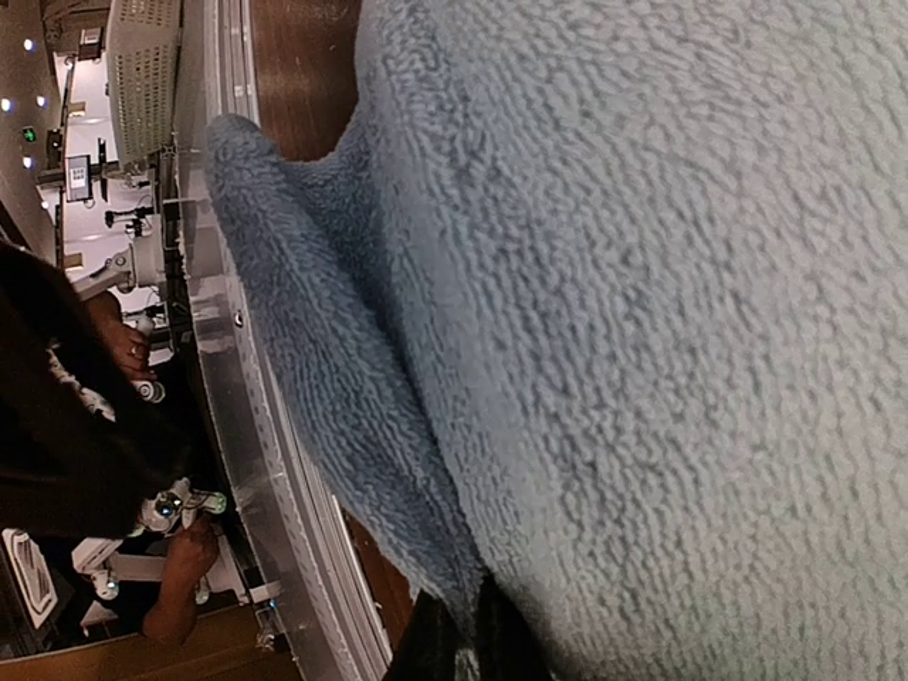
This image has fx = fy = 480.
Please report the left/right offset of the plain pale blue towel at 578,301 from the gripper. 0.4 inches right
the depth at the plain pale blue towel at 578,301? 2.0 inches
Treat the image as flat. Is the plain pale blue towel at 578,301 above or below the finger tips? above
